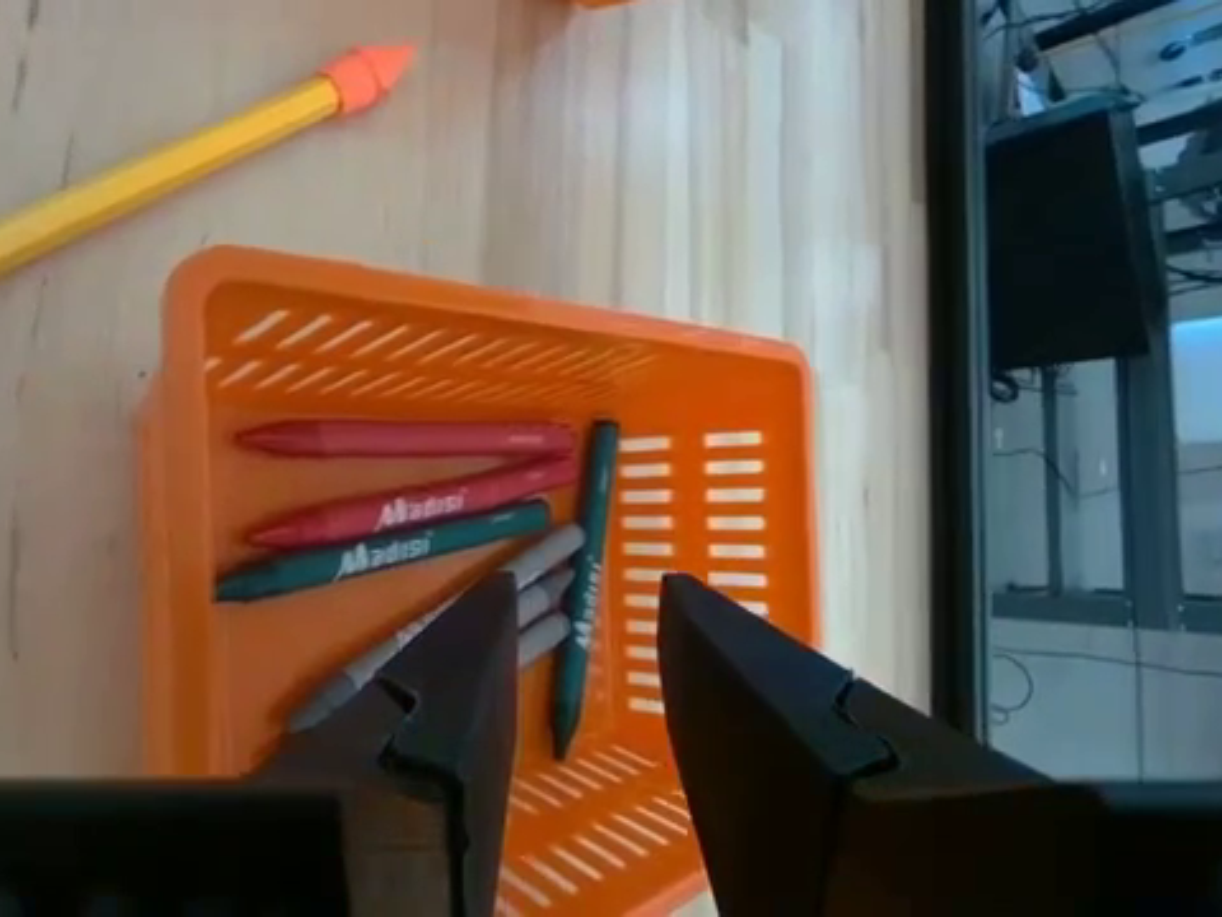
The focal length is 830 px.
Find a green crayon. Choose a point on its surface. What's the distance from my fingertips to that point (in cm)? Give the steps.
Where the fingertips would meet: at (600, 608), depth ~ 10.9 cm
Green crayon: at (607, 431), depth ~ 22.4 cm
Ahead = object depth - fingertip depth = 22.4 - 10.9 = 11.5 cm
Right of the fingertips ~ 1.3 cm
Down from the fingertips ~ -2.8 cm
Total distance = sqrt(ahead**2 + right**2 + down**2) = sqrt(11.5**2 + 1.3**2 + (-2.8)**2) = 11.9 cm
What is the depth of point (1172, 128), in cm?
237.4
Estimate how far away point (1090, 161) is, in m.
1.829
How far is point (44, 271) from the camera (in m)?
0.141
